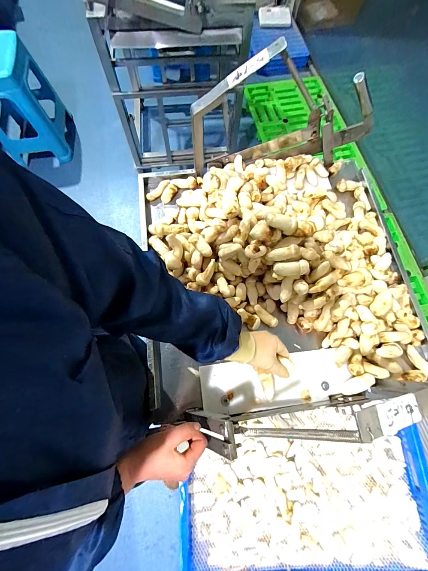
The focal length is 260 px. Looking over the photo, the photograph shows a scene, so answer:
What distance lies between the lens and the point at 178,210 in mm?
659

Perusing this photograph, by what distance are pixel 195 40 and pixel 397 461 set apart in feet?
4.868

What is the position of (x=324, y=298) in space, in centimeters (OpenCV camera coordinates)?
(21.0, 2.5, 49.9)

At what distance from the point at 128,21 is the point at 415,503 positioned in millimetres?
1685

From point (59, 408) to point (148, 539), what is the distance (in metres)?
1.288

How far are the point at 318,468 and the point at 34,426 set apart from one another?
0.725 meters

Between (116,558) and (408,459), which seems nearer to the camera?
(408,459)

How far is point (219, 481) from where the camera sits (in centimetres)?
64.9

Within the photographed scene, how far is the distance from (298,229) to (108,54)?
1162 mm

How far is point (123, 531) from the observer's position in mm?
1075

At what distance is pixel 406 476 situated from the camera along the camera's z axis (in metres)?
0.664

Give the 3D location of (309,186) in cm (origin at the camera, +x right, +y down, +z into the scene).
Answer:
(24.5, -25.3, 67.0)

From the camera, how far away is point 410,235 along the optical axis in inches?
54.56

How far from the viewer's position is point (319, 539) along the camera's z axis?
61.8 centimetres

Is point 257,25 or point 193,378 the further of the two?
point 257,25

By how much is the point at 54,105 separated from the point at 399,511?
2.550 meters

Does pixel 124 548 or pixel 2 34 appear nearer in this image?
pixel 124 548

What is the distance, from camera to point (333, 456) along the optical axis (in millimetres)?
681

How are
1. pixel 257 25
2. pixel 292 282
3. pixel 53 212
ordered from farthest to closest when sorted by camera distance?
pixel 257 25 > pixel 292 282 > pixel 53 212

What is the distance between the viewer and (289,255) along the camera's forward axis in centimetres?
48.9

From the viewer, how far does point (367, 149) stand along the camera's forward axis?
1517mm

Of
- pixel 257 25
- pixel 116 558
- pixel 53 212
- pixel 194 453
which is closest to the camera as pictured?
pixel 53 212

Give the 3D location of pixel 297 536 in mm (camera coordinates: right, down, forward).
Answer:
(198, 590, 617)
